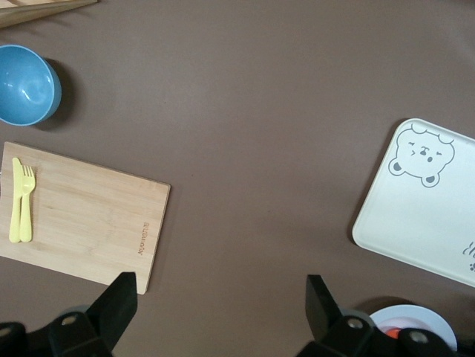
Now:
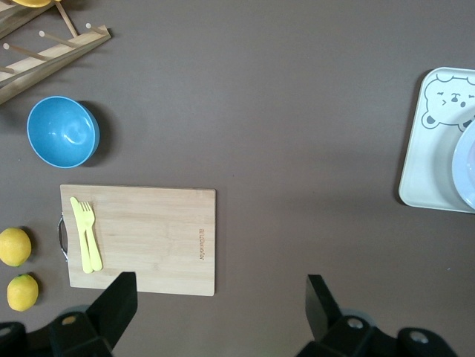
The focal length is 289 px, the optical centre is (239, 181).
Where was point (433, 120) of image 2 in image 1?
[399, 168]
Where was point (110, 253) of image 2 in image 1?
[43, 227]
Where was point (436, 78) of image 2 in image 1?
[411, 128]
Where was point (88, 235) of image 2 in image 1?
[24, 202]
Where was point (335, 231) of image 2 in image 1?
[282, 255]
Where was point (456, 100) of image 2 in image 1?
[424, 153]
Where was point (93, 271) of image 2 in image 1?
[20, 241]
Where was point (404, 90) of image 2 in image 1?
[379, 131]
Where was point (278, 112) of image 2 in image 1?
[252, 122]
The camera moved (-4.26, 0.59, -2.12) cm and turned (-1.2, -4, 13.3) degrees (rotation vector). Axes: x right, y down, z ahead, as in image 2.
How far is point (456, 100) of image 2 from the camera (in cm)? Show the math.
In image 1: (424, 153)
Lens distortion: small
Corrected for the turn = (424, 153) rotated by (1.2, 4, -13.3) degrees = (441, 99)
Shift in x = 441 - 456 = -15 px
Pixels from centre = 441 - 239 = 202 px
Depth = (focal length * move right - pixels from centre * move ahead) / shift = (289 * (-4.26) - 202 * (-2.12)) / (-15) = (-1231.14 - (-428.24)) / (-15) = -802.9 / (-15) = 53.5 cm
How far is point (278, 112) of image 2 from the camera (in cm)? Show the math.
In image 1: (252, 122)
Lens distortion: small
Corrected for the turn = (252, 122) rotated by (1.2, 4, -13.3) degrees = (257, 112)
Shift in x = 257 - 278 = -21 px
Pixels from centre = 257 - 239 = 18 px
Depth = (focal length * move right - pixels from centre * move ahead) / shift = (289 * (-4.26) - 18 * (-2.12)) / (-21) = (-1231.14 - (-38.16)) / (-21) = -1192.98 / (-21) = 56.8 cm
